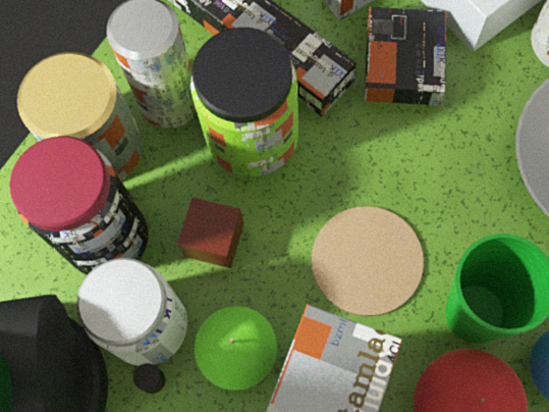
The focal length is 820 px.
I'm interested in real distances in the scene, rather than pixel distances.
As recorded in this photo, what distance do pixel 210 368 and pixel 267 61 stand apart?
0.757 ft

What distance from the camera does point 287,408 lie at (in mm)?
485

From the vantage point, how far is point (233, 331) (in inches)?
23.99

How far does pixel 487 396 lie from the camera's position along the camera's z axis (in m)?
0.569

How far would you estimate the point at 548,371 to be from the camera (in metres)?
0.598

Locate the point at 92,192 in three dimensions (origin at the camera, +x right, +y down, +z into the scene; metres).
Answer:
(-0.122, -0.009, 0.554)

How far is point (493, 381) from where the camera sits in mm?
574

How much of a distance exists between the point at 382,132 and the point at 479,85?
0.325 ft

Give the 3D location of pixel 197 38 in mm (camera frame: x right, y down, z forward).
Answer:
(-71, -153, 752)

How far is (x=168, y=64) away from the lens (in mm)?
621

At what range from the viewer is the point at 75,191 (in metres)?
0.554

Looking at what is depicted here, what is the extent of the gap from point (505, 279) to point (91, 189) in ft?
1.048

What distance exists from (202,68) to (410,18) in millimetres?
217

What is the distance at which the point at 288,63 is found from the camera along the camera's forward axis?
0.604 m
